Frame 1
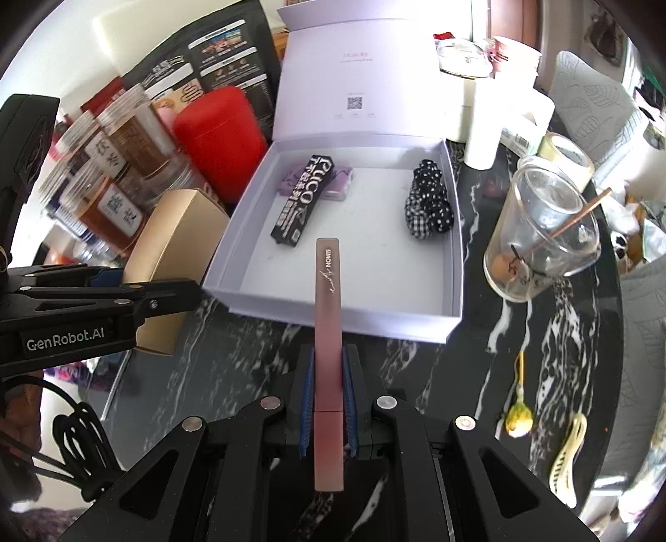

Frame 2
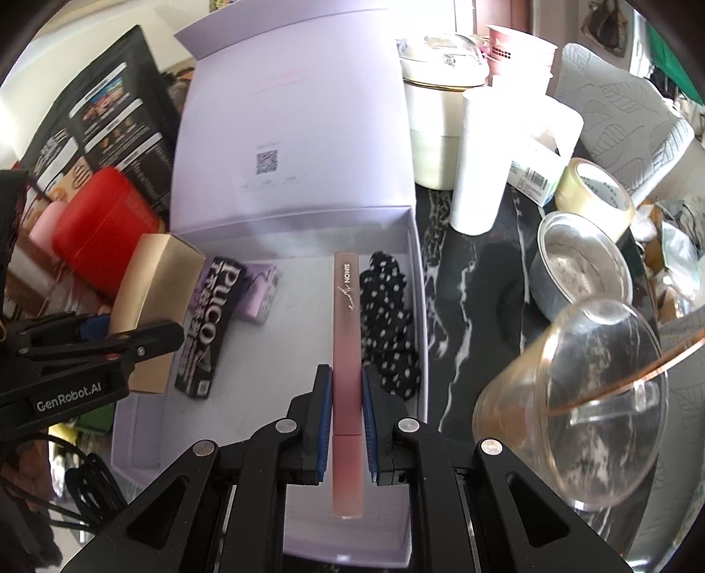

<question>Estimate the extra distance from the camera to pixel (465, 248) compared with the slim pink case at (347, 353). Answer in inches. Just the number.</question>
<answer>4.1</answer>
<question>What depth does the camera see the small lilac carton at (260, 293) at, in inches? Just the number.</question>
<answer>8.5</answer>
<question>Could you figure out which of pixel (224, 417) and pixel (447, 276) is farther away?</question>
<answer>pixel (447, 276)</answer>
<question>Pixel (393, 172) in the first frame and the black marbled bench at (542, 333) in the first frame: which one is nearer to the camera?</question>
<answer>black marbled bench at (542, 333) in the first frame</answer>
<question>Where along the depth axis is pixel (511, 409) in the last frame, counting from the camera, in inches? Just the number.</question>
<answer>3.7</answer>
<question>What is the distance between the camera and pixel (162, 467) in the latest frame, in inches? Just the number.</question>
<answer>6.7</answer>
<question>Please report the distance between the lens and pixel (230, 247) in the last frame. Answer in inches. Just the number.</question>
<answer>9.2</answer>
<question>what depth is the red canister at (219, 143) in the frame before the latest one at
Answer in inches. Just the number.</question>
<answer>10.1</answer>
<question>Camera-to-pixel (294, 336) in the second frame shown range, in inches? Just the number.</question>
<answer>8.3</answer>
